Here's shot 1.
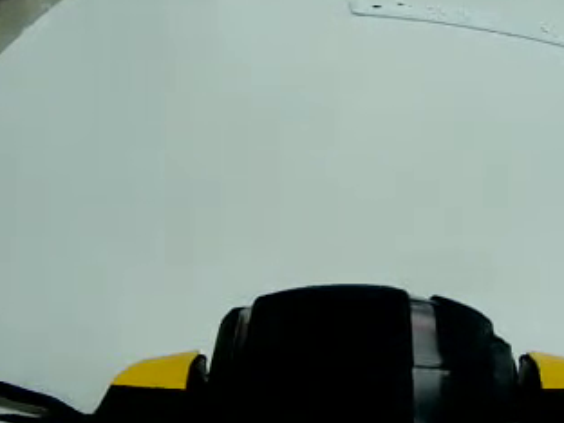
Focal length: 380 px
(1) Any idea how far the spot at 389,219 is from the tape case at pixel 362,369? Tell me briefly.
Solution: Somewhere around 134 millimeters.
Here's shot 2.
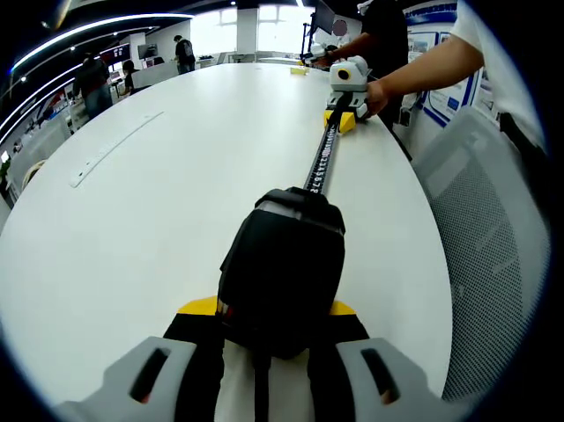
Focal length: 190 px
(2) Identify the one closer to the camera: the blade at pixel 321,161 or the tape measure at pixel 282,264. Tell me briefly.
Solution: It looks like the tape measure is nearer.
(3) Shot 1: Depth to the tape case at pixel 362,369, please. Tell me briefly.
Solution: 68 millimeters from the camera.
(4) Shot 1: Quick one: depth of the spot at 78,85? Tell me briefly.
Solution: 292 millimeters, roughly.
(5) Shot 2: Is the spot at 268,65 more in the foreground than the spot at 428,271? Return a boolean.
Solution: false
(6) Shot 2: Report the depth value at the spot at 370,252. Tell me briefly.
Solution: About 155 millimeters.
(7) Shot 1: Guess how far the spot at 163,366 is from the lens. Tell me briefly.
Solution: About 100 millimeters from the camera.
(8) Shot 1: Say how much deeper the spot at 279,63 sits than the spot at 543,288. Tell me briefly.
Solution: The gap is 135 millimeters.
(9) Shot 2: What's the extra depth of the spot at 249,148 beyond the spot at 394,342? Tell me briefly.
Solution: It's 144 millimeters farther away.
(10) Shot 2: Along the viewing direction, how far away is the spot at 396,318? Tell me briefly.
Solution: 114 millimeters, roughly.
